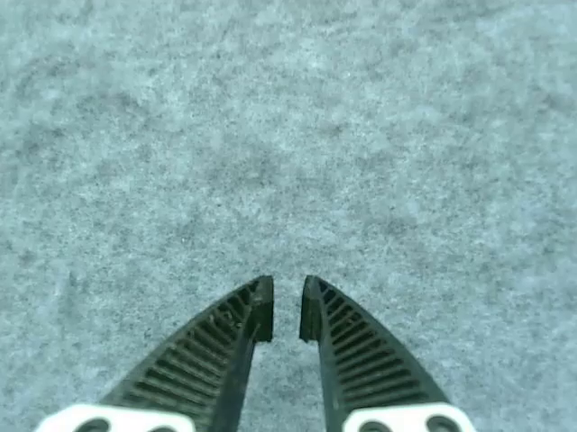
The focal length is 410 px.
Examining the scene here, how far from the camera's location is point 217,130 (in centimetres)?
16.1

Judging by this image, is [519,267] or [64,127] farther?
[64,127]

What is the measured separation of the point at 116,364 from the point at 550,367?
0.151m

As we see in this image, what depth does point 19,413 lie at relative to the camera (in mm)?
151

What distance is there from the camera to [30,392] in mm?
152

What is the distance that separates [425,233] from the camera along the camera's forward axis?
145 millimetres

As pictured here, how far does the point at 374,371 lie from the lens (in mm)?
87

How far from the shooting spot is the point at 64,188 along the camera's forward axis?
0.165 m

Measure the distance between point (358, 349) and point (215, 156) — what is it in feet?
0.322

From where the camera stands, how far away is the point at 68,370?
152 mm

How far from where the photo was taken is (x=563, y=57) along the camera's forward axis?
15.0cm

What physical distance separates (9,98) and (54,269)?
0.079 metres

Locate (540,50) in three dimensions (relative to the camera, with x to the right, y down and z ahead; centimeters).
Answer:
(9.0, -6.2, 15.2)

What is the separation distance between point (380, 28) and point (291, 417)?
0.149m

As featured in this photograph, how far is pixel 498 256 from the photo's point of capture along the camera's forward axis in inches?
5.56

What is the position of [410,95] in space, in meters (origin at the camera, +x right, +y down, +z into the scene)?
(0.043, -0.046, 0.154)

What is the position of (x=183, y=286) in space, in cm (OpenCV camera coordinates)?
(-4.3, 2.6, 15.3)

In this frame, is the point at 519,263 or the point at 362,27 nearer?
the point at 519,263

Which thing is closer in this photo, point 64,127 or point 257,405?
point 257,405

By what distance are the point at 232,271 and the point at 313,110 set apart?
0.069 metres
